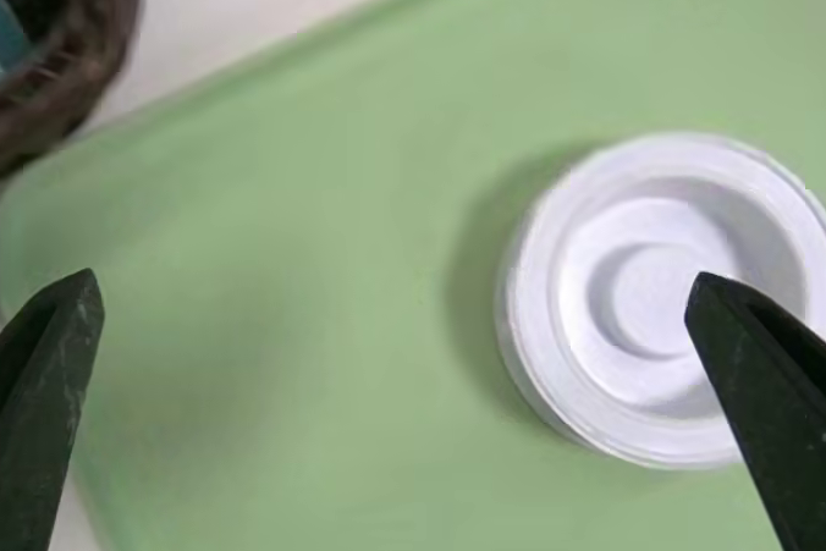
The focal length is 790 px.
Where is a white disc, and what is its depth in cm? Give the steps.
Position in the image: (681, 204)
Opposite edges: (549, 421), (792, 175)
Span in pixels = √((792 − 549)² + (421 − 175)²) = 346 px
Real span ≈ 10.9 cm
Depth = focal length × real span ÷ span in pixels = 790 × 10.9 ÷ 346 = 24.9 cm
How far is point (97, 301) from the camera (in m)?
0.125
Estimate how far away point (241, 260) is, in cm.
28.3
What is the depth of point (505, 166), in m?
0.283
